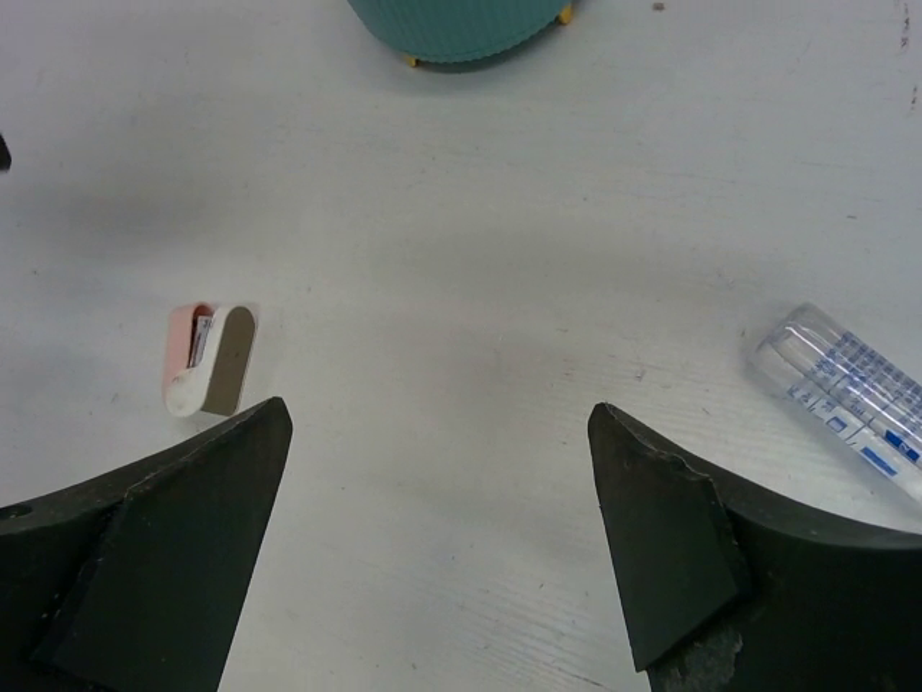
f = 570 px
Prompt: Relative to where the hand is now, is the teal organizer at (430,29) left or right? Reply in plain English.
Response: With the gripper as reference, the teal organizer at (430,29) sits to the left.

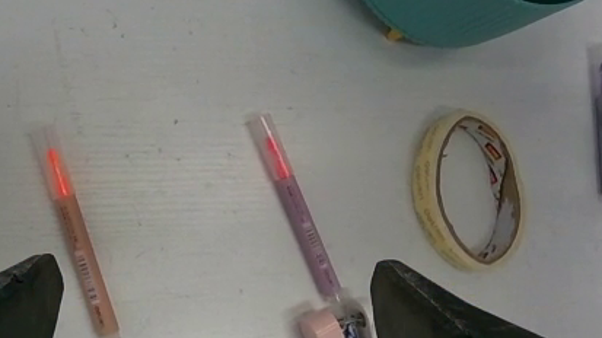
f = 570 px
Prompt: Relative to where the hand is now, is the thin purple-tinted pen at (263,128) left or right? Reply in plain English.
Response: With the gripper as reference, the thin purple-tinted pen at (263,128) sits to the right.

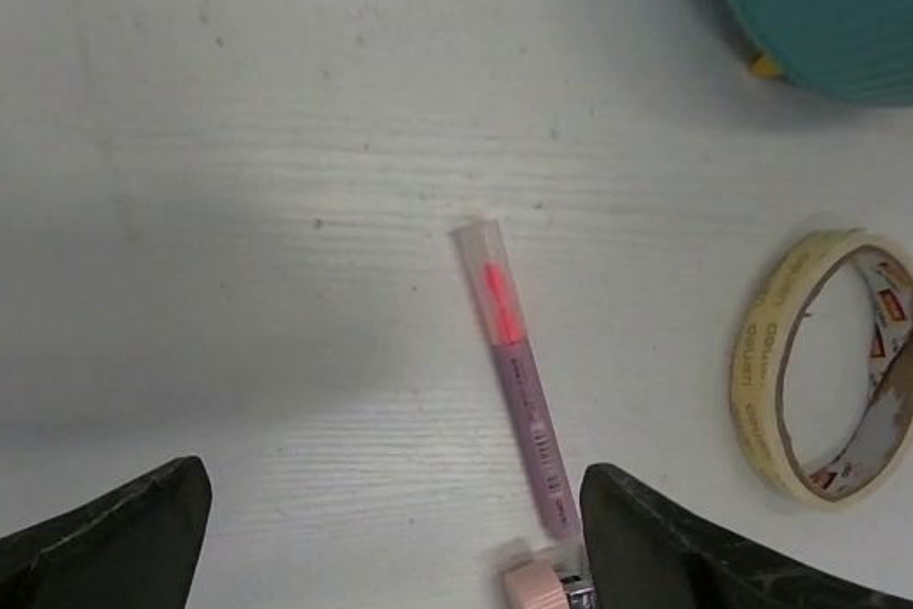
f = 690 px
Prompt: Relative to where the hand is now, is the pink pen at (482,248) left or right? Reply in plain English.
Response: With the gripper as reference, the pink pen at (482,248) sits to the right.

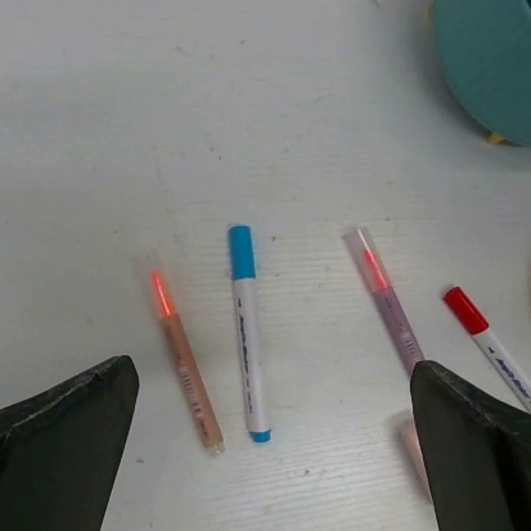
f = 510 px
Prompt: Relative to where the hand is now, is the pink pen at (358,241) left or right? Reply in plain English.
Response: With the gripper as reference, the pink pen at (358,241) sits to the right.

